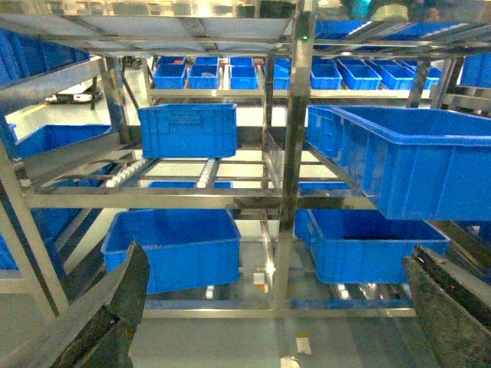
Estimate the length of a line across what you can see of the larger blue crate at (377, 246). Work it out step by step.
True size ~ 45.6 cm
Edges: (309, 246), (447, 246)
Apparent size = 447 - 309 = 138 px
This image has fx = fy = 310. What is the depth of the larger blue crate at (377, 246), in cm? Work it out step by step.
Depth = focal length * true size / apparent size = 310 * 45.6 / 138 = 102.4 cm
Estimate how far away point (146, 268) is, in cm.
9.9
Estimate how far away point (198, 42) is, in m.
0.861
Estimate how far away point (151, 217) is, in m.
1.203
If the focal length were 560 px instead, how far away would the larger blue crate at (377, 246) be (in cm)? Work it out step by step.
Depth = focal length * true size / apparent size = 560 * 45.6 / 138 = 185.0 cm
